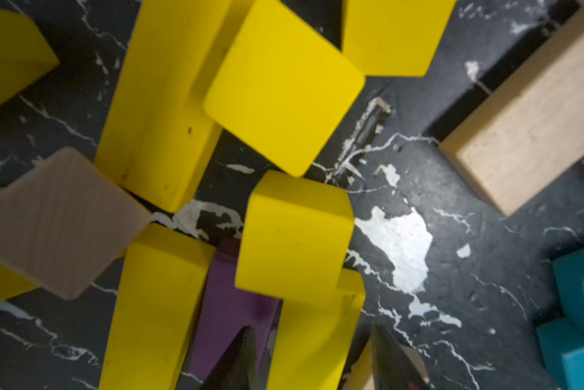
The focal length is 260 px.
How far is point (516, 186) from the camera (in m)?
0.08
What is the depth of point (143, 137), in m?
0.08
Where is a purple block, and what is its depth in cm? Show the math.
Pixel: (229, 308)
Endpoints: (201, 304), (273, 322)
Size in pixels = √((273 − 201)² + (322 − 304)²) = 74 px
Real size ≈ 2.8 cm
Depth = focal length × real size ÷ size in pixels = 260 × 2.8 ÷ 74 = 9.8 cm
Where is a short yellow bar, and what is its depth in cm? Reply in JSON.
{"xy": [315, 353], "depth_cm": 10.6}
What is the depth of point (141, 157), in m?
0.08
